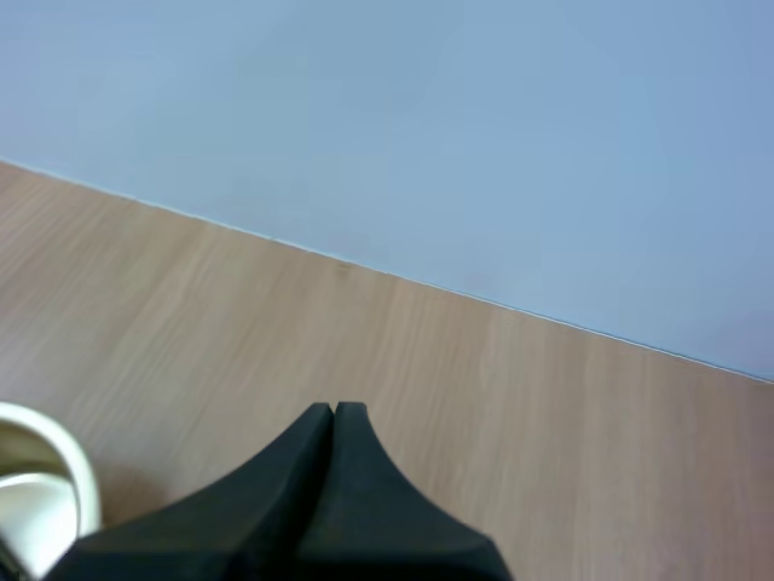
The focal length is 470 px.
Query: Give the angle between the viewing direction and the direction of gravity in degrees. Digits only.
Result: 35
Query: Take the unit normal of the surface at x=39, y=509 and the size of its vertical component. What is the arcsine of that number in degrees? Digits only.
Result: 79
